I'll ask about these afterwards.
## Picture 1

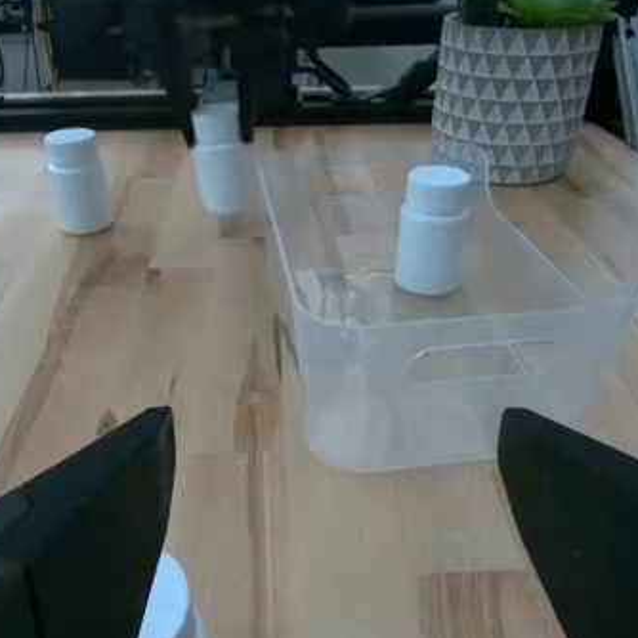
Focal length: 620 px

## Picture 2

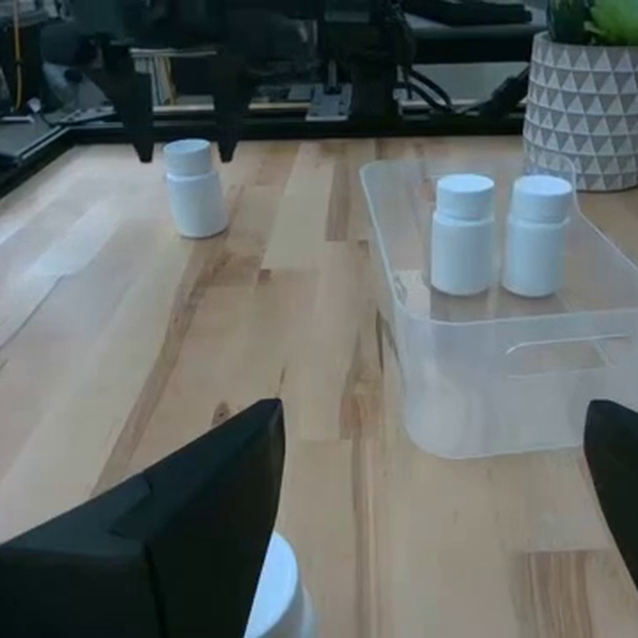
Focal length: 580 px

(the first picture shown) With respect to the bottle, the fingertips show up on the left side of the frame.
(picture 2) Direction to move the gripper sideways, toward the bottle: right.
